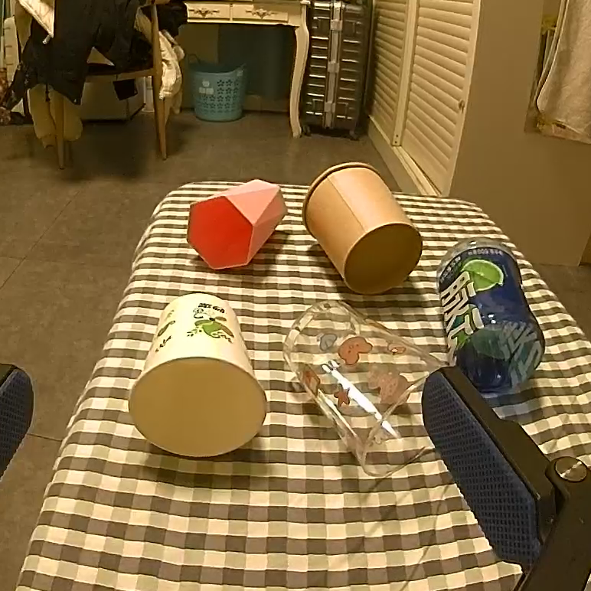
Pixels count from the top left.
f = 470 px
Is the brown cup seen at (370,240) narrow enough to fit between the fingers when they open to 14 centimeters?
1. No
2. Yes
2.
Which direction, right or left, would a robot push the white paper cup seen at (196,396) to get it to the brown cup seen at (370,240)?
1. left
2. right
2.
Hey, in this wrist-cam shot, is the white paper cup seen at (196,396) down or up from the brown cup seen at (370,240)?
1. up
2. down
2.
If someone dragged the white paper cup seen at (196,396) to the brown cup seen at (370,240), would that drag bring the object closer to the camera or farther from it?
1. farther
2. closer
1.
